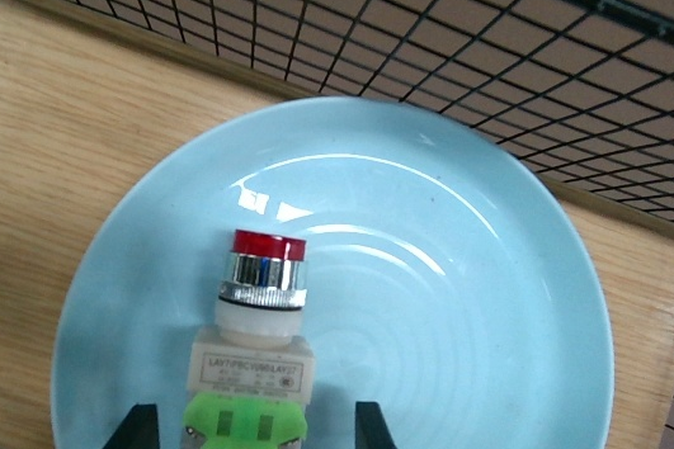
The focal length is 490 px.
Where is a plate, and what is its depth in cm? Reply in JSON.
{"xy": [455, 311], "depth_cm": 18.2}
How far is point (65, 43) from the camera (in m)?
0.166
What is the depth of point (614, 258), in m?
0.198
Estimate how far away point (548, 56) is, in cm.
32.2
